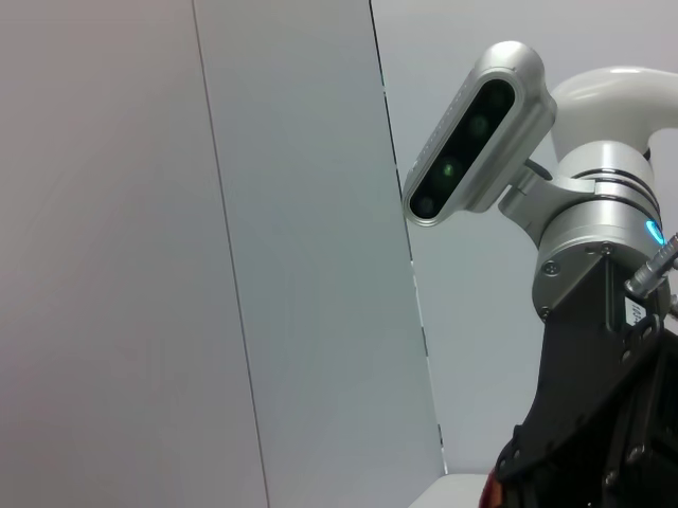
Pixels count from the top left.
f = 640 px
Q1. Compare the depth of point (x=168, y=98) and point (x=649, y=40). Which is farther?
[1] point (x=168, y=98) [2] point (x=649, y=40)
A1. 2

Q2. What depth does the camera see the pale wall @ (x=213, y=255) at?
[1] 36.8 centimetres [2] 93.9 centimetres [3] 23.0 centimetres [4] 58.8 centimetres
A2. 4

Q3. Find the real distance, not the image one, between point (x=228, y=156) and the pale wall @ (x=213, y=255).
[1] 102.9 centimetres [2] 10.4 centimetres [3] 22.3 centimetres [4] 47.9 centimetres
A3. 2

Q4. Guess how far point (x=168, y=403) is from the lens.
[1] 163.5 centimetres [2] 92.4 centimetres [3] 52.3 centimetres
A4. 3

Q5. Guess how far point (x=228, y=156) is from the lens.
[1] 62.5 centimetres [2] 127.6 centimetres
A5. 1

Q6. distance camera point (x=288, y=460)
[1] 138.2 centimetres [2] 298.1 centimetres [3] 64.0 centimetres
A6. 3

